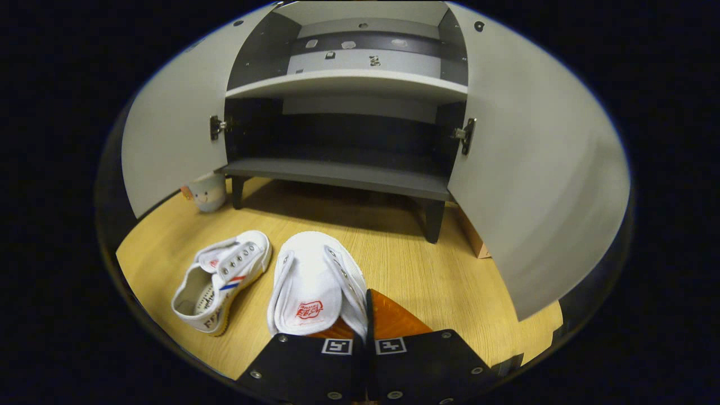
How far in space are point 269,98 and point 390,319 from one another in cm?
59.1

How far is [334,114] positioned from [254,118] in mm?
236

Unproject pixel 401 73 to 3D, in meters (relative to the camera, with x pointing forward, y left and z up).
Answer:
(0.185, -0.058, 0.218)

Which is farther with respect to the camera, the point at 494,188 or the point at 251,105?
the point at 251,105

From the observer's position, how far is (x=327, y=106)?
0.459 metres

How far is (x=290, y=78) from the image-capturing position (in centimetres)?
20.3

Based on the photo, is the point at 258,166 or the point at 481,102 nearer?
the point at 481,102

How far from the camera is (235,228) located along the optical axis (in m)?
0.320

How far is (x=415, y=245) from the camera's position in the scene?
0.346 meters

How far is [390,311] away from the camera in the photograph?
100 millimetres

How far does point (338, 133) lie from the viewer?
1.642ft

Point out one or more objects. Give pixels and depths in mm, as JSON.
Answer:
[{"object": "light wood-grain floor", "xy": [405, 264], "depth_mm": 301}, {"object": "bottom dark shelf", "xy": [337, 171], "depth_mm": 312}]

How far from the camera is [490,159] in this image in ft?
0.548

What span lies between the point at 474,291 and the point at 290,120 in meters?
0.696

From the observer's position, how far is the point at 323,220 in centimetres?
38.9

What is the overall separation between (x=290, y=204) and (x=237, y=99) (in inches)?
13.24

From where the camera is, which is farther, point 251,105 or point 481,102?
point 251,105

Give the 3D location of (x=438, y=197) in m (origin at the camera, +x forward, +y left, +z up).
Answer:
(0.278, -0.128, 0.019)
